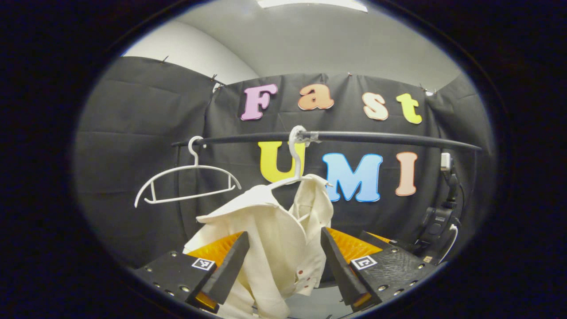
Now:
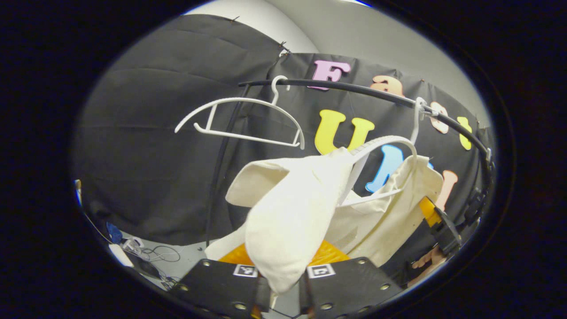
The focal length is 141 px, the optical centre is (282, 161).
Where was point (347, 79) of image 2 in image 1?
[276, 102]
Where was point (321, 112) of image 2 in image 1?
[259, 143]
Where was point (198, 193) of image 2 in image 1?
[181, 240]
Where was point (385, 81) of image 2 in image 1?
[312, 91]
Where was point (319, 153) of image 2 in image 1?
[266, 181]
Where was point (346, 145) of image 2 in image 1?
[289, 167]
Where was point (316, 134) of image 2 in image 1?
[261, 164]
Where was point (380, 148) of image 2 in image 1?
[322, 159]
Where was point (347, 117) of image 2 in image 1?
[283, 139]
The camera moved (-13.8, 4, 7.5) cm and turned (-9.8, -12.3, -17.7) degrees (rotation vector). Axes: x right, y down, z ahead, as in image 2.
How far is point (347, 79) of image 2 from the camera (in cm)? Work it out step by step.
In image 1: (276, 102)
Lens distortion: too large to triangulate
Depth ≈ 76.2 cm
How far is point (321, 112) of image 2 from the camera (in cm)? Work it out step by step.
In image 1: (259, 143)
Lens distortion: too large to triangulate
Depth ≈ 83.0 cm
